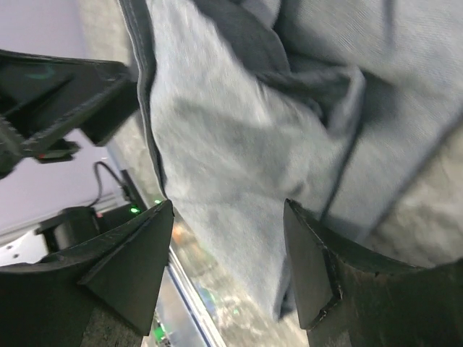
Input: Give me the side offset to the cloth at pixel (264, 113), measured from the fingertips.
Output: 14 millimetres to the right.
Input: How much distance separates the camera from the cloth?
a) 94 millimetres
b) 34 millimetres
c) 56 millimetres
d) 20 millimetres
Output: a)
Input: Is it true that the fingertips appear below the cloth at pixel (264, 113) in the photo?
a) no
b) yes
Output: b)
